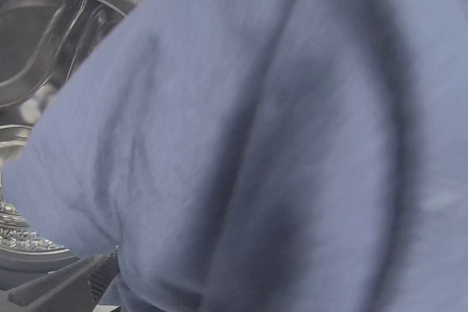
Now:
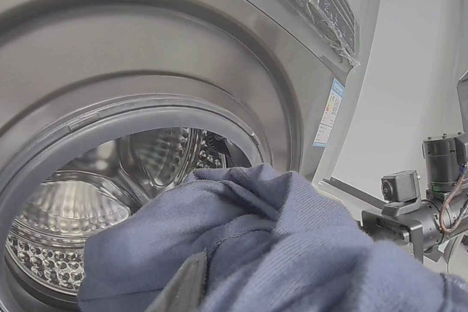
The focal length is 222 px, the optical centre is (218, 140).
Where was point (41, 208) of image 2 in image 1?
out of view
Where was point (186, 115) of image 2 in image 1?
out of view
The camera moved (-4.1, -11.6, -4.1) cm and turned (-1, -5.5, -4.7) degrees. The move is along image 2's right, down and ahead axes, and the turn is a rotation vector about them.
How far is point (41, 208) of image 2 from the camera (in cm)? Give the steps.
Same point in image 1: out of view, so can't triangulate
Depth ≈ 37.6 cm
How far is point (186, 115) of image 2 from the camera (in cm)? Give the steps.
Same point in image 1: out of view, so can't triangulate
Depth ≈ 16.9 cm
